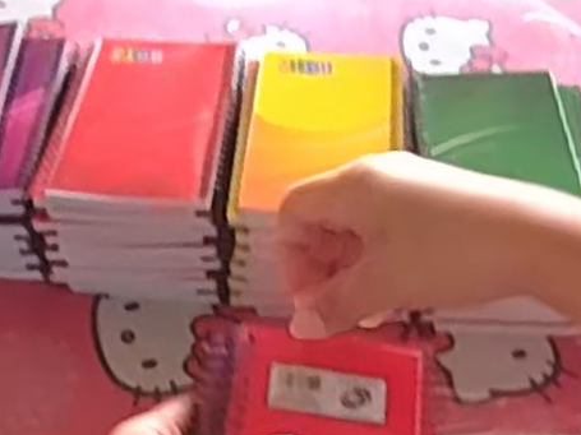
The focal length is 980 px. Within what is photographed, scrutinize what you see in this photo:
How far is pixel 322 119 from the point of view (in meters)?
0.52

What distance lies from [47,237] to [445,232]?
0.23 metres

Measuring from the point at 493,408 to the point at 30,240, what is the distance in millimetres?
252

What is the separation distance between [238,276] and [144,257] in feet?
0.16

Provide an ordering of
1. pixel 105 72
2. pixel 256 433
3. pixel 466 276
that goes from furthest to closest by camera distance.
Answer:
pixel 105 72, pixel 256 433, pixel 466 276

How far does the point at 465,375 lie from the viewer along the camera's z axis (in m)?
0.50

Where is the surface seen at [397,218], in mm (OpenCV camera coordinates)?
(40, 0, 369)

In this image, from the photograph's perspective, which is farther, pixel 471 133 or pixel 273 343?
pixel 471 133

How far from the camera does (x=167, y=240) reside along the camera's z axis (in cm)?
50.2

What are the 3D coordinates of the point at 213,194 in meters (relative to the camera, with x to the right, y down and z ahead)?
(-0.038, -0.011, 0.486)

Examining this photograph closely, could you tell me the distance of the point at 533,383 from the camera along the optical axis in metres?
0.50

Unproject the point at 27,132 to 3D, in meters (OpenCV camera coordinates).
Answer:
(-0.141, -0.046, 0.522)

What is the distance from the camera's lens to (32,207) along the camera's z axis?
19.35 inches

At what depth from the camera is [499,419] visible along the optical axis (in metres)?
0.49

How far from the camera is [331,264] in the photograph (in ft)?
1.43

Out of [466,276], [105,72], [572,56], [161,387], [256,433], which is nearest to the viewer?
[466,276]

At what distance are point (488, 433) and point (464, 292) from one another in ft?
0.50

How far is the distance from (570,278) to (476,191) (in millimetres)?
44

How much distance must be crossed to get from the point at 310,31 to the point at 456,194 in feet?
1.23

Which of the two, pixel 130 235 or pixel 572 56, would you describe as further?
pixel 572 56

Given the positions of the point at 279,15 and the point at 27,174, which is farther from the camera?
the point at 279,15

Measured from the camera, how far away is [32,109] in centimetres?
53.5

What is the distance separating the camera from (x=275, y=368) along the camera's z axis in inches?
16.73
